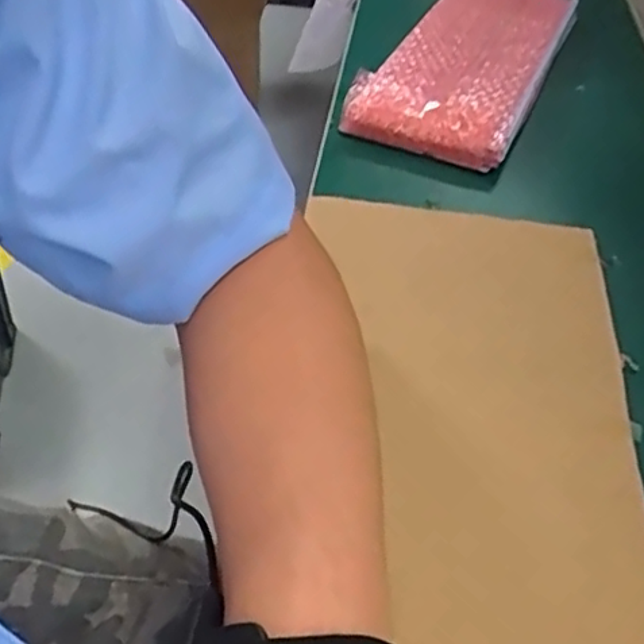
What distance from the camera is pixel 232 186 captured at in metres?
0.342

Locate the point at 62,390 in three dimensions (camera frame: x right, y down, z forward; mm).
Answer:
(-481, 128, 1436)

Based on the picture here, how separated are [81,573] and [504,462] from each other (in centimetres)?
26.1

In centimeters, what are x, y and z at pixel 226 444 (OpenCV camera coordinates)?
(-3.8, 4.9, 30.9)

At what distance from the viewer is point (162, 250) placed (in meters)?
0.331

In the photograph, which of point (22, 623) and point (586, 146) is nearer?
point (22, 623)

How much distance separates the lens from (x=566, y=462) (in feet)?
1.326

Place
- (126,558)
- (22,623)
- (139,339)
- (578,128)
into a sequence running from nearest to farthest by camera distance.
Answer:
1. (22,623)
2. (126,558)
3. (578,128)
4. (139,339)

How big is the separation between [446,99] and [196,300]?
1.157 feet

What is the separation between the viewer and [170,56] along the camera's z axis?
31.6 centimetres

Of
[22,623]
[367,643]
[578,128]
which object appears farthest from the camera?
[578,128]

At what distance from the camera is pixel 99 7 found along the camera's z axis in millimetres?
295

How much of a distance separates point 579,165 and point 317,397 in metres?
0.497

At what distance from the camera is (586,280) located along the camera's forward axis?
0.489 m

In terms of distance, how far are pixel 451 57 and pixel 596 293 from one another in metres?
0.289

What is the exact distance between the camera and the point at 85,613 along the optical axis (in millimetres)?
463

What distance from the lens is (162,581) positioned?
1.590 feet

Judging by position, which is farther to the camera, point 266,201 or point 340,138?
point 340,138

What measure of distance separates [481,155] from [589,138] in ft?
0.557

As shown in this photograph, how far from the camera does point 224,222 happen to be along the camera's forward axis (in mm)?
340

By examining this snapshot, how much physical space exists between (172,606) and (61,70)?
1.074 ft

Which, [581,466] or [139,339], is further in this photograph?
[139,339]

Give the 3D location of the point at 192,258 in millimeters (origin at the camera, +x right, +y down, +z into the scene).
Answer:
(-57, -28, 341)
